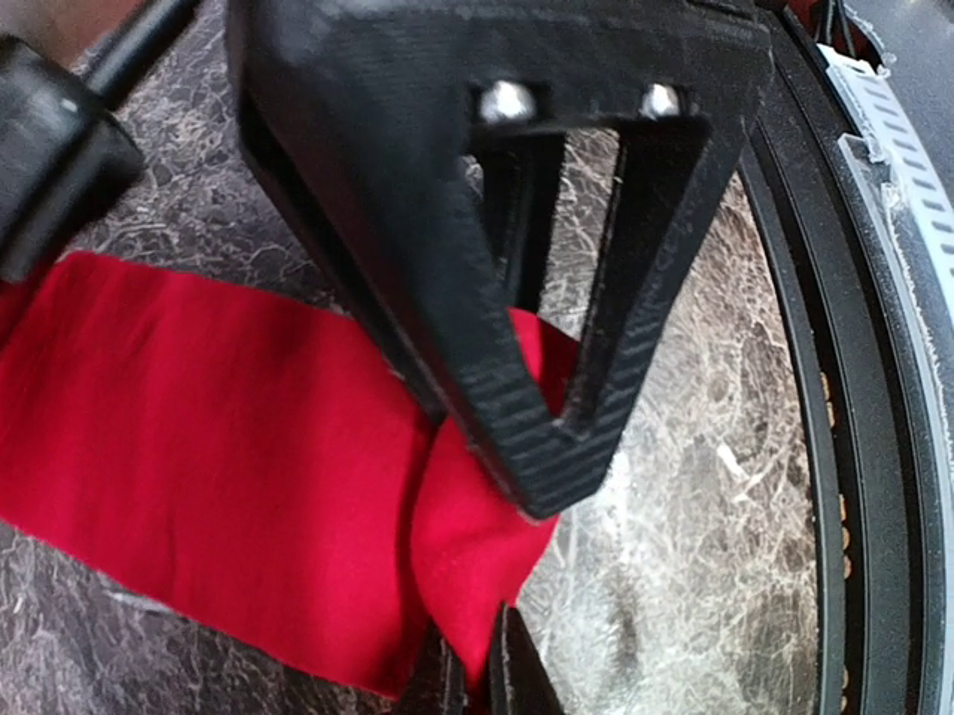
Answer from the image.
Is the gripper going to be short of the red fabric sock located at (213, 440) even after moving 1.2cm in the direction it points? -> Yes
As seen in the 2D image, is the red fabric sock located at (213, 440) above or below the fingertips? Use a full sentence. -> In the 2D image, the red fabric sock located at (213, 440) is above the fingertips.
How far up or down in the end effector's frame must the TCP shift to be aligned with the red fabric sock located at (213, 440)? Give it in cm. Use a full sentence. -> The gripper's vertical error to the red fabric sock located at (213, 440), expressed in its own frame, is 2.4cm up.
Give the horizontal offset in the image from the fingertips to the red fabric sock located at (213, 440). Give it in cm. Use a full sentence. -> The horizontal offset in the image from the tool tip to the red fabric sock located at (213, 440) is 6.0cm left.
